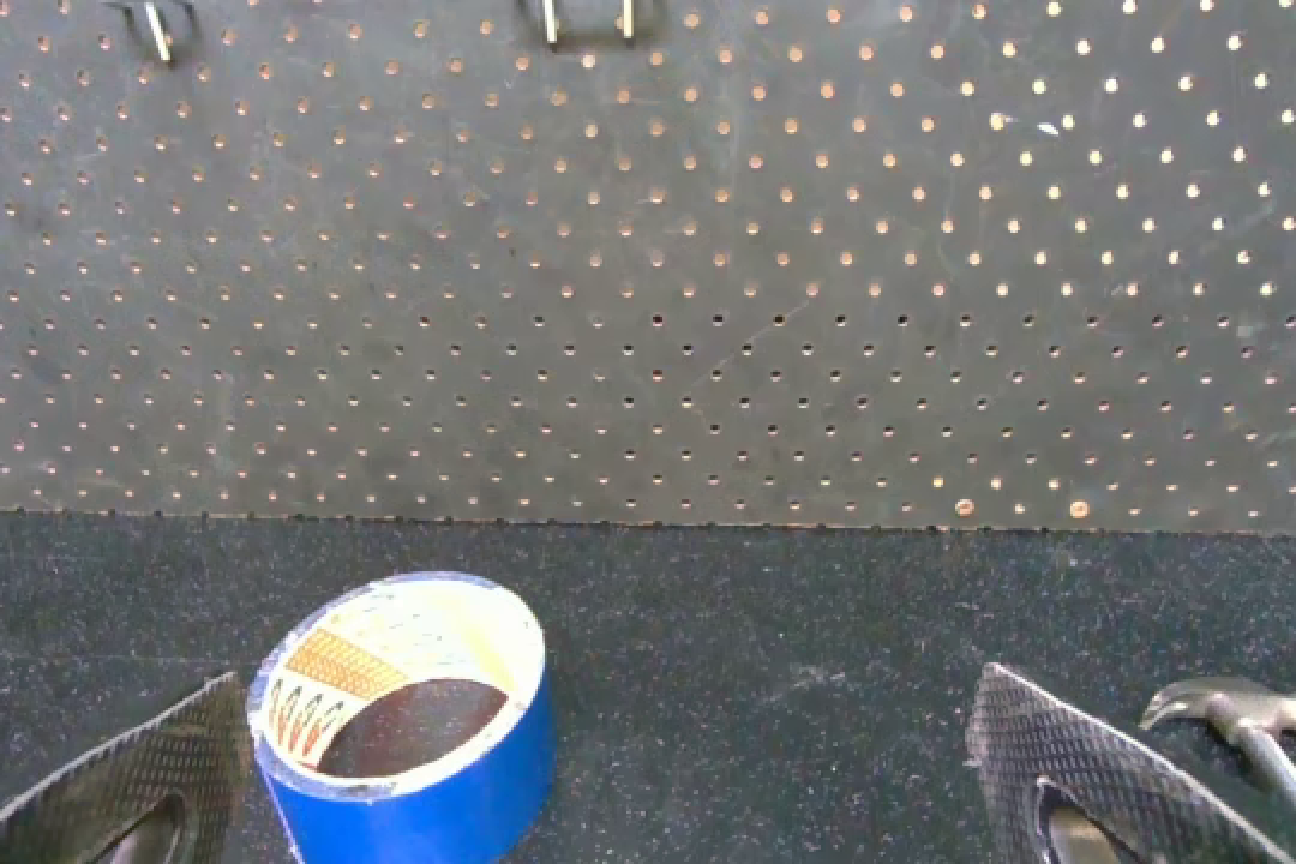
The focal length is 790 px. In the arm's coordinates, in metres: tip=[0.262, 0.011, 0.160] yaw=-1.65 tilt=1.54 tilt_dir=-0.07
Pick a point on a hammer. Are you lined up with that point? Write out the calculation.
Hammer: pixel (1251, 711)
Where the gripper would land if lowered vertically: below the picture
Error right in the picture ≈ 0.208 m
Error up in the picture ≈ 0.115 m
Picture right, in the arm's axes = (cos(yaw), sin(yaw)) = (cos(-1.65), sin(-1.65)) = (-0.079, -0.997)
Picture up, in the arm's axes = (-sin(yaw), cos(yaw)) = (0.997, -0.079)
Move = error right × picture right + error up × picture up = 0.208 × (-0.079, -0.997) + 0.115 × (0.997, -0.079) = (0.098, -0.216) m
Goal = tip + move = (0.262, 0.011) + (0.098, -0.216) = (0.360, -0.205) m
Distance to move = √(0.098² + (-0.216)²) = 0.237 m
Lined up (within 0.02 m)? 0.237 ≥ 0.02, so no
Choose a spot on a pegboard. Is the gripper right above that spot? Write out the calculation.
Pegboard: pixel (615, 289)
Where the gripper would land if lowered vertically: below the picture
Error right in the picture ≈ -0.005 m
Error up in the picture ≈ 0.252 m
Picture right, in the arm's axes = (cos(yaw), sin(yaw)) = (cos(-1.65), sin(-1.65)) = (-0.079, -0.997)
Picture up, in the arm's axes = (-sin(yaw), cos(yaw)) = (0.997, -0.079)
Move = error right × picture right + error up × picture up = -0.005 × (-0.079, -0.997) + 0.252 × (0.997, -0.079) = (0.252, -0.015) m
Goal = tip + move = (0.262, 0.011) + (0.252, -0.015) = (0.514, -0.004) m
Distance to move = √(0.252² + (-0.015)²) = 0.252 m
Lined up (within 0.02 m)? 0.252 ≥ 0.02, so no
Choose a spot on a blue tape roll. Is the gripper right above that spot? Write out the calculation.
Blue tape roll: pixel (404, 723)
Where the gripper would land if lowered vertically: below the picture
Error right in the picture ≈ -0.084 m
Error up in the picture ≈ 0.125 m
Picture right, in the arm's axes = (cos(yaw), sin(yaw)) = (cos(-1.65), sin(-1.65)) = (-0.079, -0.997)
Picture up, in the arm's axes = (-sin(yaw), cos(yaw)) = (0.997, -0.079)
Move = error right × picture right + error up × picture up = -0.084 × (-0.079, -0.997) + 0.125 × (0.997, -0.079) = (0.131, 0.074) m
Goal = tip + move = (0.262, 0.011) + (0.131, 0.074) = (0.393, 0.085) m
Distance to move = √(0.131² + 0.074²) = 0.150 m
Lined up (within 0.02 m)? 0.150 ≥ 0.02, so no
